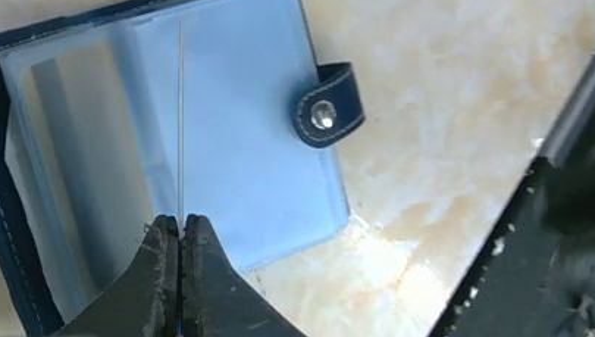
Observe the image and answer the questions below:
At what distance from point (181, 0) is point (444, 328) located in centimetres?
19.0

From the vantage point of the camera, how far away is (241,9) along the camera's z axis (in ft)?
0.680

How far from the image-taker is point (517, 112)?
0.313m

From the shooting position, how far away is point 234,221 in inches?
8.47

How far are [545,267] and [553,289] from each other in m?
0.012

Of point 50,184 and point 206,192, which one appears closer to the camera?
point 50,184

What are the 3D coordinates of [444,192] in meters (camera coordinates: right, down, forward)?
(0.062, 0.010, 0.293)

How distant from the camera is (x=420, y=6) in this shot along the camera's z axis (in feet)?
0.899

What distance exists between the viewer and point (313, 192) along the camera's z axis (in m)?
0.231

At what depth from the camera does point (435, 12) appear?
279 mm

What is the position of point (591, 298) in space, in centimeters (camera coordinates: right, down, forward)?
(14.2, 6.3, 34.3)

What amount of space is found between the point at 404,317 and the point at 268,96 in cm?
12.7

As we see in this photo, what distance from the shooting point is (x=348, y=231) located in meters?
0.266

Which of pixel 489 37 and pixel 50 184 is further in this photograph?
pixel 489 37

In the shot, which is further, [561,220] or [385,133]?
[385,133]

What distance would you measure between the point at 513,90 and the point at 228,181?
0.160 m

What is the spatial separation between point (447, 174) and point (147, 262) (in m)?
0.199

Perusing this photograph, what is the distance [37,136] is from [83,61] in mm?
24

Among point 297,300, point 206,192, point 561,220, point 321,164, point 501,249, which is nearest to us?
point 561,220

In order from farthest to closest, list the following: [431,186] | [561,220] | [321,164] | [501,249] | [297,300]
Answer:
1. [501,249]
2. [431,186]
3. [297,300]
4. [321,164]
5. [561,220]

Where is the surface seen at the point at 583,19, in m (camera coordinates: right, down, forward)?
(0.135, -0.072, 0.332)

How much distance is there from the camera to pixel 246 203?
21.7cm

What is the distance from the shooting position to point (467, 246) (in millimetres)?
304
